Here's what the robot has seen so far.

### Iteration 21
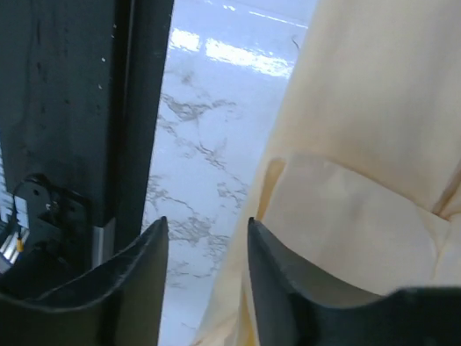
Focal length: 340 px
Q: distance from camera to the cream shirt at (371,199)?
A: approx. 20.3 cm
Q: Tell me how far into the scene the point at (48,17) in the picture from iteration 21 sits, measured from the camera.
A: approx. 23.5 cm
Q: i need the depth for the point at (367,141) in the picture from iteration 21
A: approx. 19.3 cm

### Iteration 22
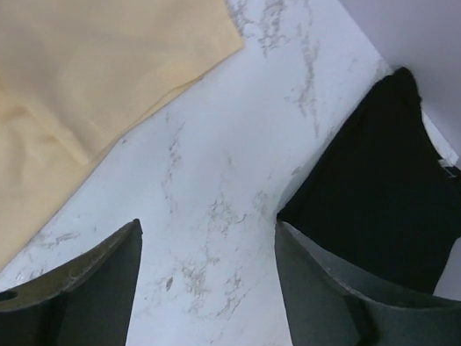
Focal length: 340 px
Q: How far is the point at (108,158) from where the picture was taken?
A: approx. 28.4 cm

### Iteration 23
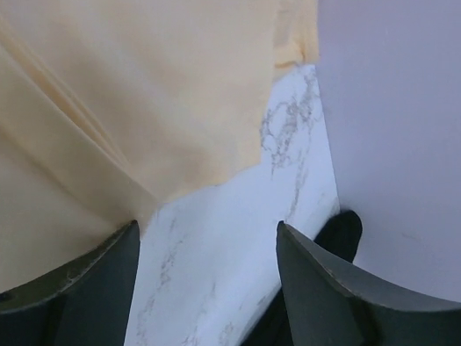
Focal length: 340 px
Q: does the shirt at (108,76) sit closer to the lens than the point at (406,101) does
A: yes
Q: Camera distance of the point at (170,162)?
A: approx. 21.2 cm
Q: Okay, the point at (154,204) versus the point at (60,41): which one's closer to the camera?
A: the point at (60,41)
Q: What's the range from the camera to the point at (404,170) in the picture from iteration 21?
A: approx. 19.3 cm
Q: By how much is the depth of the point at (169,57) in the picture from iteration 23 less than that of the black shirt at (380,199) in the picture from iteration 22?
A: 19.6 cm
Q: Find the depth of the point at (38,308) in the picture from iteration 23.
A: approx. 6.0 cm
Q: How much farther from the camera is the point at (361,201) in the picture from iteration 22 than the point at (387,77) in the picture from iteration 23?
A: 7.4 cm
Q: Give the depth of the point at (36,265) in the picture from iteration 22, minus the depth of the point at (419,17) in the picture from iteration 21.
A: 10.0 cm
